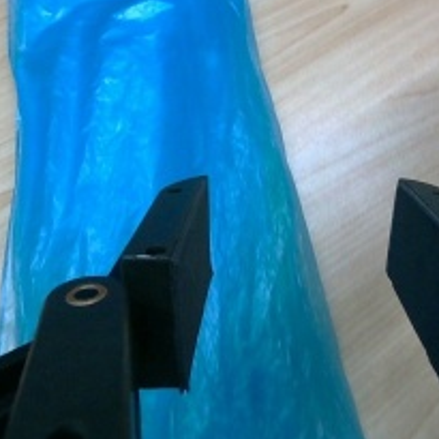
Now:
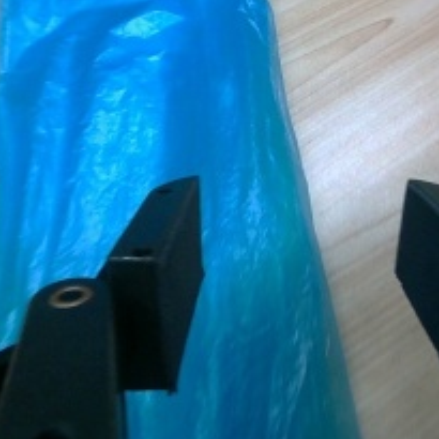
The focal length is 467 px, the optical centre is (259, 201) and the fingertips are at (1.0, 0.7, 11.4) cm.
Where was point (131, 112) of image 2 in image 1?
[132, 80]
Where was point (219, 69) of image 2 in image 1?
[205, 46]
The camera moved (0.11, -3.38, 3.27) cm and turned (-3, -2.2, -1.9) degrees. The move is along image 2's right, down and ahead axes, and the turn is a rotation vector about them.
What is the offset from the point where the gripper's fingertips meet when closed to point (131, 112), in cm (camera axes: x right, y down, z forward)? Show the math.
In image 1: (132, 80)
Lens distortion: small
Without the rotation = (132, 80) rotated by (3, 2.2, 1.9) degrees = (154, 51)
Disparity in y = 51 - 112 = -61 px
Pixels from centre = 51 - 201 = -150 px
Depth = (focal length * move down - pixels from centre * move ahead) / disparity = (467 * (-3.38) - (-150) * 3.27) / (-61) = (-1578.46 - (-490.5)) / (-61) = -1087.96 / (-61) = 17.8 cm
Right of the camera = (x - centre x) * depth / focal length = (131 - 259) * 17.8 / 467 = -4.9 cm
Down from the camera = (y - centre y) * depth / focal length = (112 - 201) * 17.8 / 467 = -3.4 cm
Offset = (right, down, depth) - fingertips = (-4.9, -3.4, 17.8) - (1.0, 0.7, 11.4) = (-5.9, -4.1, 6.4) cm
Between the fingers? no
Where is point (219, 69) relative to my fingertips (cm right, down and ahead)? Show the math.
In image 1: (205, 46)
Lens distortion: small
Without the rotation = (205, 46) rotated by (3, 2.2, 1.9) degrees = (228, 18)
Disparity in y = 18 - 69 = -51 px
Pixels from centre = 18 - 201 = -183 px
Depth = (focal length * move down - pixels from centre * move ahead) / disparity = (467 * (-3.38) - (-183) * 3.27) / (-51) = (-1578.46 - (-598.41)) / (-51) = -980.05 / (-51) = 19.2 cm
Right of the camera = (x - centre x) * depth / focal length = (219 - 259) * 19.2 / 467 = -1.6 cm
Down from the camera = (y - centre y) * depth / focal length = (69 - 201) * 19.2 / 467 = -5.4 cm
Offset = (right, down, depth) - fingertips = (-1.6, -5.4, 19.2) - (1.0, 0.7, 11.4) = (-2.6, -6.1, 7.8) cm
Between the fingers? no
